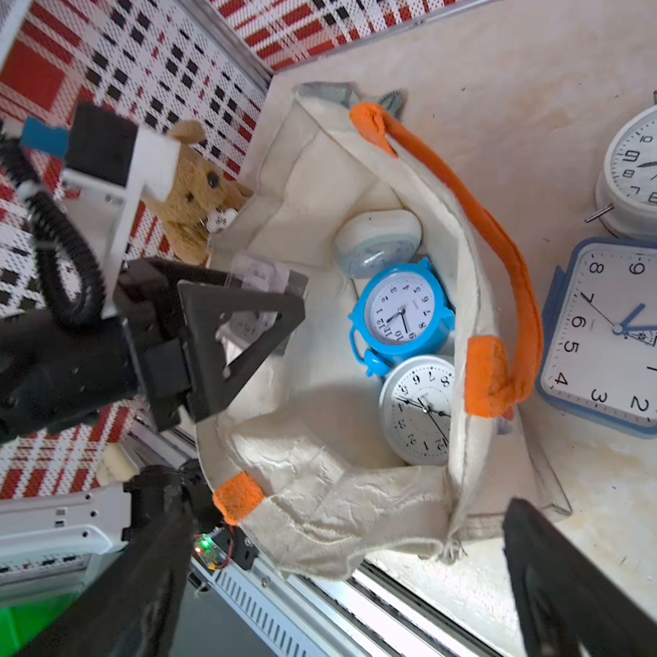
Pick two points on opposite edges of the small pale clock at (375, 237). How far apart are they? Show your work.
True size ≈ 6.8 cm
Edges: (364, 213), (389, 267)
Size in the image = sqrt((389 - 364)^2 + (267 - 213)^2) = 60 px
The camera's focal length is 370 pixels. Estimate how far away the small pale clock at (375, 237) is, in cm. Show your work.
Depth = focal length * true size / size in the image = 370 * 6.8 / 60 = 41.9 cm
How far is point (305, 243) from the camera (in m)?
0.40
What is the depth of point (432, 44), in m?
0.58
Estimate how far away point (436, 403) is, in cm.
37.5
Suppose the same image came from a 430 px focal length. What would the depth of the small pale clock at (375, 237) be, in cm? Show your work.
Depth = focal length * true size / size in the image = 430 * 6.8 / 60 = 48.7 cm
